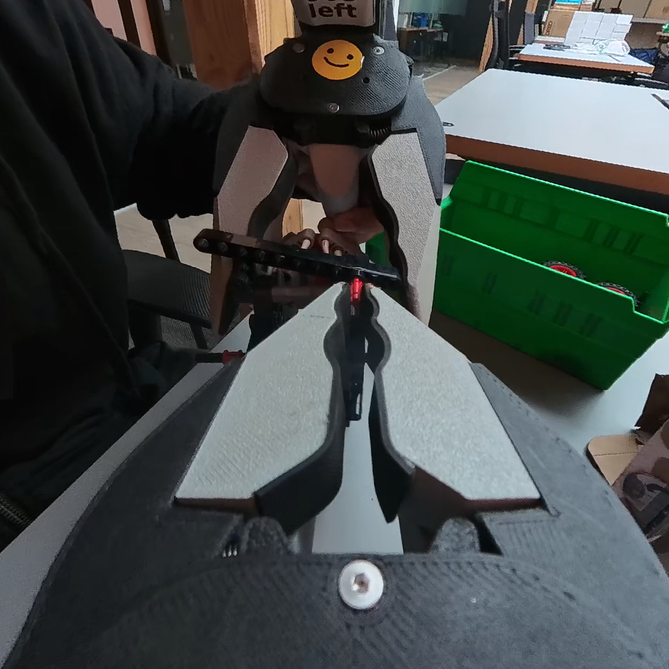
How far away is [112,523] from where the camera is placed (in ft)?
0.209

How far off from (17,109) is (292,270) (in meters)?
0.239

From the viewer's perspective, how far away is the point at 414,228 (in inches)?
6.40

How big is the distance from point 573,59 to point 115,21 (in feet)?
8.521

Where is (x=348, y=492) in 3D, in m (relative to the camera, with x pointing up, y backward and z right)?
(-0.112, -0.270, 0.011)

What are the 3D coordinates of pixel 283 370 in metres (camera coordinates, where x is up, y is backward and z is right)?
(-0.009, -0.094, -0.012)

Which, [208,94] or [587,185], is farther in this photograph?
[587,185]

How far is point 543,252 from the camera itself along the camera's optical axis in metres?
0.484

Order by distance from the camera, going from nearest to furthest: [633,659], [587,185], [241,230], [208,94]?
[633,659] < [241,230] < [208,94] < [587,185]

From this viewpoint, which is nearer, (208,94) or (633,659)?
(633,659)

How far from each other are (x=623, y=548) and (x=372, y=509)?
224 mm

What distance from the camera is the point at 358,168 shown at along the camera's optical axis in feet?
0.664

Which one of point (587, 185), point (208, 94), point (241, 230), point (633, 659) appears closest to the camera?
point (633, 659)

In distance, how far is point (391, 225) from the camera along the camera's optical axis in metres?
0.170

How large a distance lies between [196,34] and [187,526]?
1.061 meters

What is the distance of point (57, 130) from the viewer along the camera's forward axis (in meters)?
0.291

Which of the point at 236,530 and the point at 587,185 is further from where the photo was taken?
the point at 587,185

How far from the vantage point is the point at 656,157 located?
0.628 metres

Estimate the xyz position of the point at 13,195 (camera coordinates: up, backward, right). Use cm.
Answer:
(8.8, -25.0, -20.1)

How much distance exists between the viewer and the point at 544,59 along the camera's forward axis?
2.168 metres

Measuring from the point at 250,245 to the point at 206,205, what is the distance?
0.305 m

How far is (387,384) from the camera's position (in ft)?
0.290

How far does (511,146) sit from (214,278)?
0.672 m
